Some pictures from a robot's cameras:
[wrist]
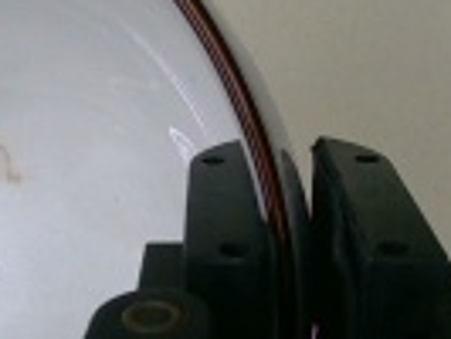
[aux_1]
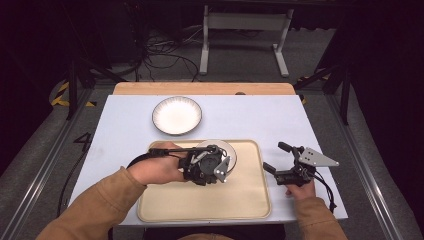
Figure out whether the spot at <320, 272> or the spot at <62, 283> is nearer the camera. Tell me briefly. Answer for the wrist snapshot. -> the spot at <320, 272>
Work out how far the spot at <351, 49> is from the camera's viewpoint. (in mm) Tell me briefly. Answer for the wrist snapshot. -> Approximately 218 mm.
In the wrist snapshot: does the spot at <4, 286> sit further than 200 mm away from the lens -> No
